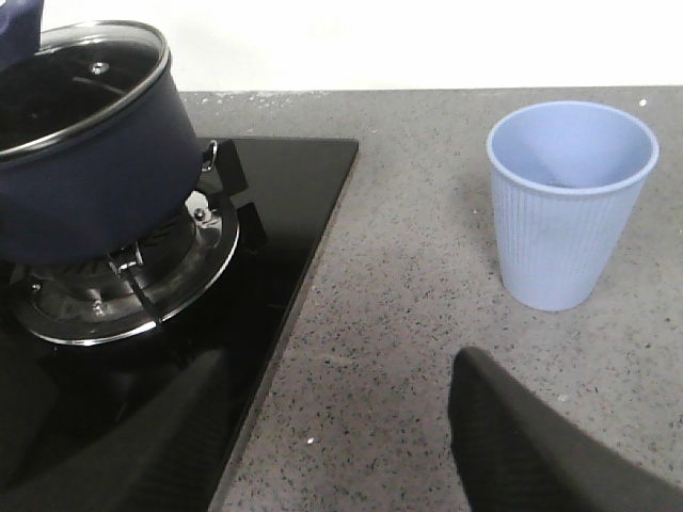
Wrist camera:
Compared with the pale blue ribbed cup, is the pot located at (100, 152) further right or left in the photo?
Answer: Left
Assess: is the pale blue ribbed cup narrow enough for a finger spread of 4 cm?
Answer: No
